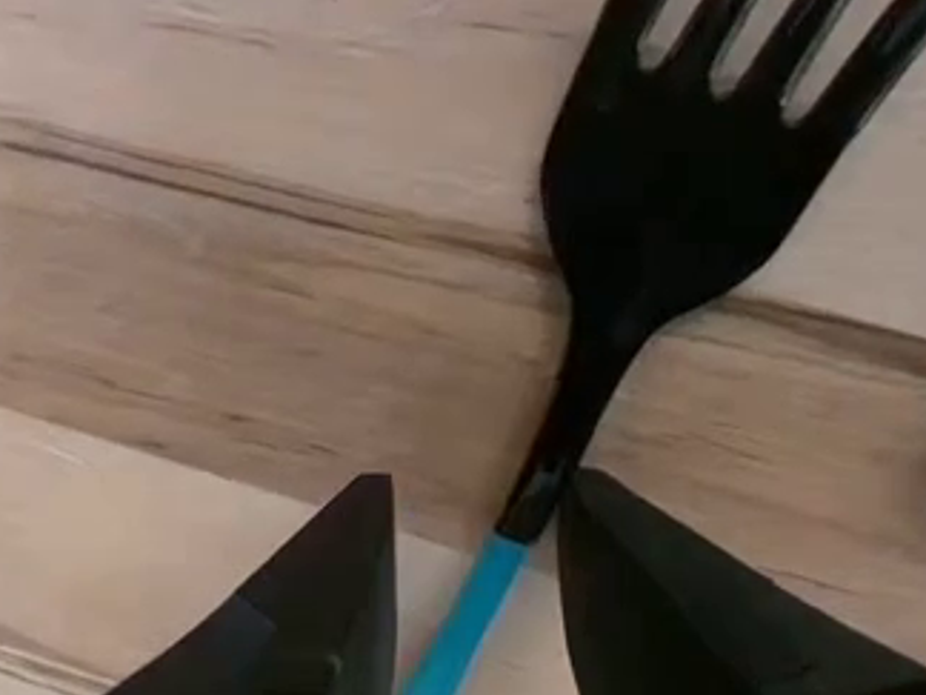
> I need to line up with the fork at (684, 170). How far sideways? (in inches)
It comes to 0.7 inches right.
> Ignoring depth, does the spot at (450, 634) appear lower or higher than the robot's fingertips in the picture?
In the picture, the spot at (450, 634) appears lower than the robot's fingertips.
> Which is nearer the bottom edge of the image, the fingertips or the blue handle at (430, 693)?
The blue handle at (430, 693) is closer to the bottom edge than the fingertips.
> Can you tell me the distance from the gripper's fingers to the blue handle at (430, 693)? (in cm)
Roughly 3.4 centimeters.
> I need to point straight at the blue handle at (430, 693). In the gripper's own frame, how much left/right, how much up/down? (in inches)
Move the gripper 0.2 inches left and 1.3 inches down.
